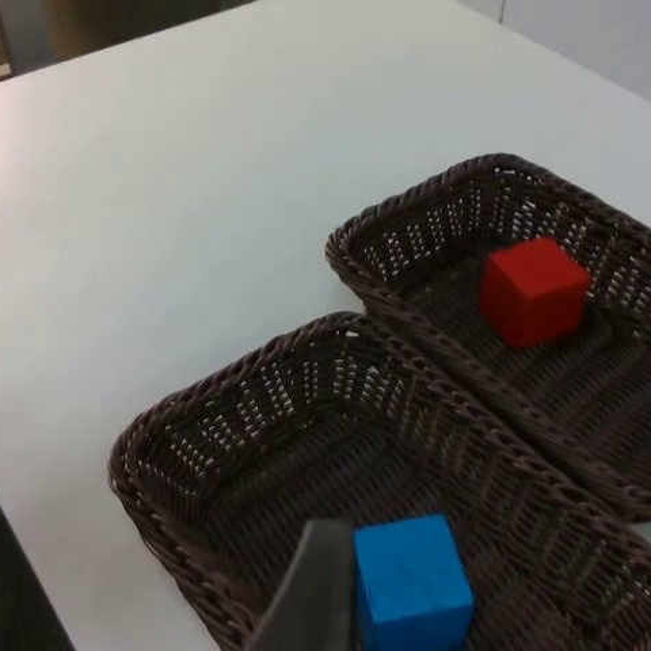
Q: What's the red cube at (532, 294)'s width?
A: 0.107 meters
B: 0.074 meters
A: B
Q: What's the camera's distance to the blue cube at (415, 600)?
A: 0.185 meters
B: 0.390 meters
C: 0.128 meters
D: 0.269 meters
A: B
Q: If you measured straight from the red cube at (532, 294) to the blue cube at (415, 600) with a ruler, what would you get?
A: 0.227 meters
B: 0.369 meters
A: A
Q: Find the depth of the red cube at (532, 294).
A: 1.087 meters
B: 0.259 meters
C: 0.530 meters
D: 0.126 meters
A: C
